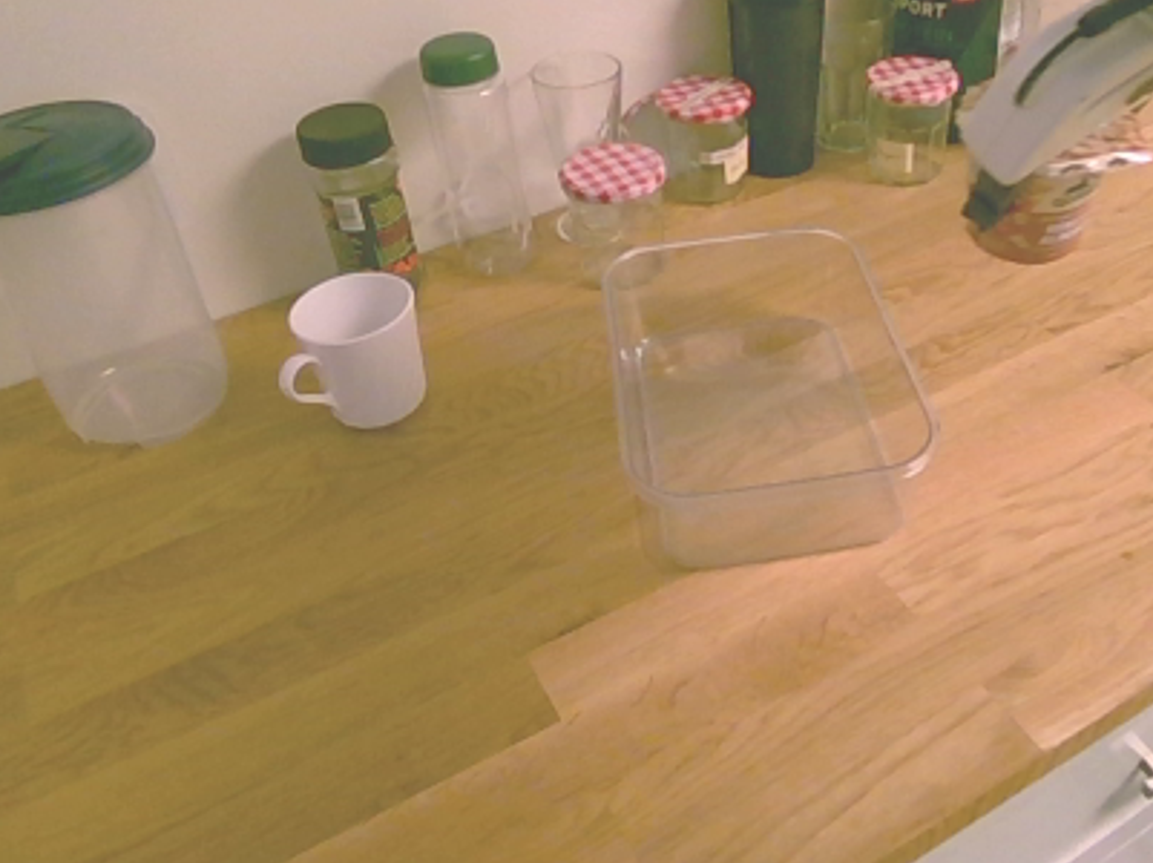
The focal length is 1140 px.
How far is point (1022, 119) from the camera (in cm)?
51.3
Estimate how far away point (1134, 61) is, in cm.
50.4
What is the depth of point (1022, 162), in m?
0.53
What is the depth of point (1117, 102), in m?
0.55
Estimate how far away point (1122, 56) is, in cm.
49.5
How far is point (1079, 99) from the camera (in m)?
0.50
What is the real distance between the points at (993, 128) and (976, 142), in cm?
1.5
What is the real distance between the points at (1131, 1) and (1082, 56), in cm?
3.0
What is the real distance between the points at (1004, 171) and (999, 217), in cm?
10.8
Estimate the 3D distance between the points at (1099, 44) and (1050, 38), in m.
0.02
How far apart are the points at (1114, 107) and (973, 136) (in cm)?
7.4
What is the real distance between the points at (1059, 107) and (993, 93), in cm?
3.4
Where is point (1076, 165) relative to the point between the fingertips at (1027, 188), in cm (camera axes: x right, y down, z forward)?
3.2, -1.5, 0.9
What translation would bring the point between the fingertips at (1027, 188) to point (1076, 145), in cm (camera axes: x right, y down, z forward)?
2.9, -2.6, 0.1
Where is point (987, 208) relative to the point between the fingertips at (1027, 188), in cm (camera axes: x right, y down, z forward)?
-3.1, 1.5, -3.0
